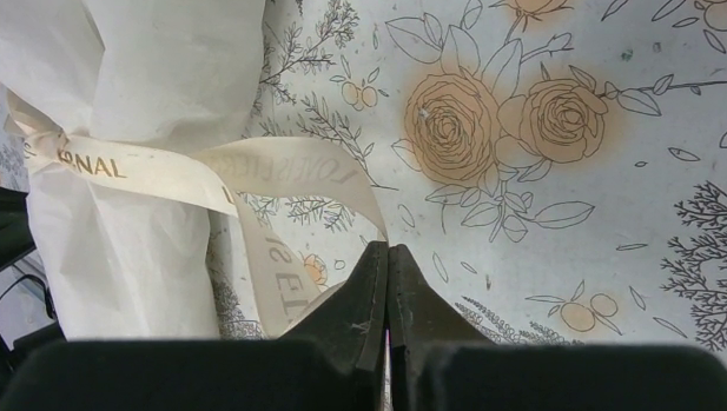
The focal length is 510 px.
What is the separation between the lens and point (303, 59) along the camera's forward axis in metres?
0.219

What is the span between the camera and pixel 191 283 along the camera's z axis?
30.3 cm

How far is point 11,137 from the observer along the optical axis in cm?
56.9

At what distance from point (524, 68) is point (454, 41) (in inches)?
1.06

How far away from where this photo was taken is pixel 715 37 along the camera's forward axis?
11.8 cm

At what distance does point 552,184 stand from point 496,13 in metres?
0.056

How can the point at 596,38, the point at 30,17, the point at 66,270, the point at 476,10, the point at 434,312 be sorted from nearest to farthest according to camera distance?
the point at 434,312 → the point at 596,38 → the point at 476,10 → the point at 30,17 → the point at 66,270

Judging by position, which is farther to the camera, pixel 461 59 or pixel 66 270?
pixel 66 270

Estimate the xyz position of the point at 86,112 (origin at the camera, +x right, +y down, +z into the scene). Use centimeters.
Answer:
(-11.0, -3.7, 20.8)

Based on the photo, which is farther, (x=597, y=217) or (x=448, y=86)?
(x=448, y=86)

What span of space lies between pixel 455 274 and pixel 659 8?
4.55 inches

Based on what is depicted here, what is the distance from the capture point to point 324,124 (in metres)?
0.223

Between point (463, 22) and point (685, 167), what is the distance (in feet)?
0.260

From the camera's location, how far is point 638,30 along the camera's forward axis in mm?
129

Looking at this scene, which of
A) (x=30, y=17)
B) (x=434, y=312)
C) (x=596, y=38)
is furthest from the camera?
(x=30, y=17)

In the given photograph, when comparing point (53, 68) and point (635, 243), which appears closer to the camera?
point (635, 243)

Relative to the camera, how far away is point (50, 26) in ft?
0.606

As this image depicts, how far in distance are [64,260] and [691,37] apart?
29.6 cm

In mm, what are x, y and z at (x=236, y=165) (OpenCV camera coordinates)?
(-50, -16, 203)

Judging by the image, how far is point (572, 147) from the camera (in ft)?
0.497

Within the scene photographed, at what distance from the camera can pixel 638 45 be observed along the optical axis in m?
0.130

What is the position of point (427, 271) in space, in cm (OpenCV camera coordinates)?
(2.7, 2.7, 21.0)

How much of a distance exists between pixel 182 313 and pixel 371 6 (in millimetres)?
213
